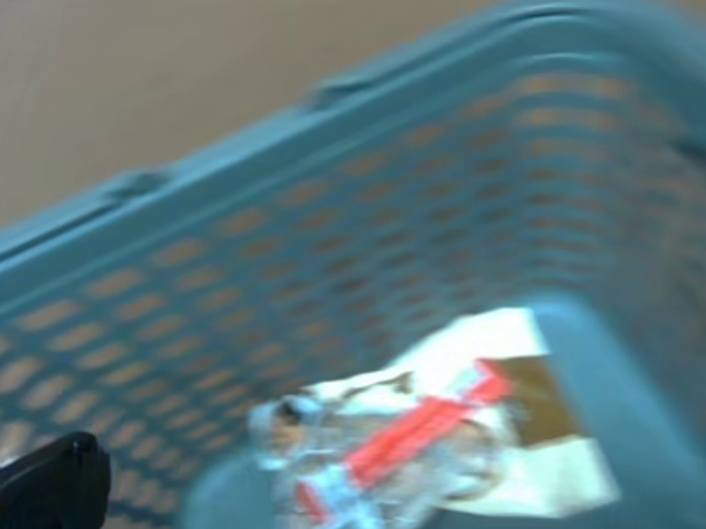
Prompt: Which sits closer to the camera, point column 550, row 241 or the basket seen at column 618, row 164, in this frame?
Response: the basket seen at column 618, row 164

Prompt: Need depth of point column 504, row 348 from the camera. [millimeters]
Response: about 449 mm

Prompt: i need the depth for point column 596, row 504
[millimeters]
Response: about 382 mm

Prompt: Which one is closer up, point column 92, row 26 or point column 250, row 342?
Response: point column 92, row 26

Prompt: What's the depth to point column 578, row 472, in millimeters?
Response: about 392 mm

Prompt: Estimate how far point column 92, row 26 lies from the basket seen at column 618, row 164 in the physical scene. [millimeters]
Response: about 300 mm

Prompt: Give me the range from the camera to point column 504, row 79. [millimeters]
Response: about 316 mm

